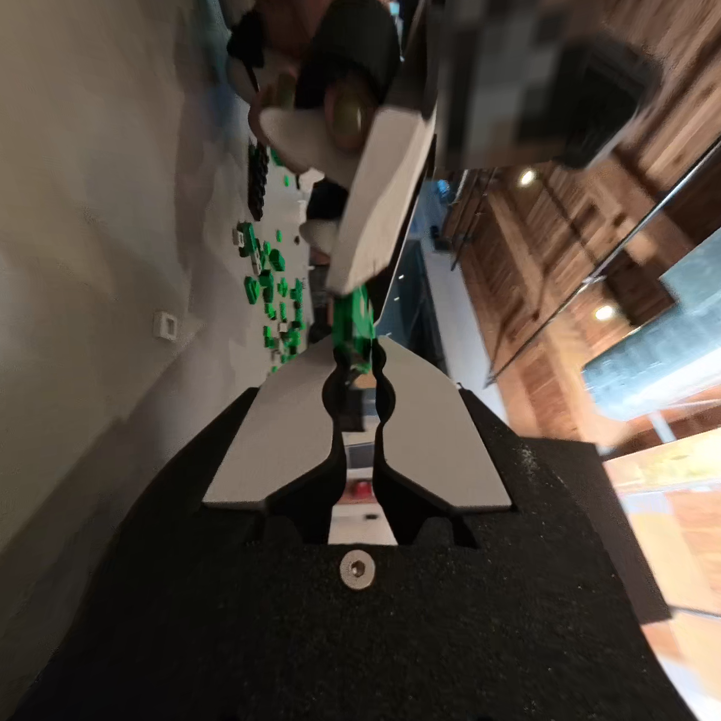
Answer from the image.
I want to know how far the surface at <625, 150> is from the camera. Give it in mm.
2784mm
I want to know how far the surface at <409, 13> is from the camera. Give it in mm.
112mm
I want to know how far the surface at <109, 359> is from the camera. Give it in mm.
75mm
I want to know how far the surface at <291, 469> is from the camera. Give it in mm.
70mm
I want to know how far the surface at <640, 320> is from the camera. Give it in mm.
2697mm
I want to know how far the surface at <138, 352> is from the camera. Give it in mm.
85mm
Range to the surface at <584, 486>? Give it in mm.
557mm
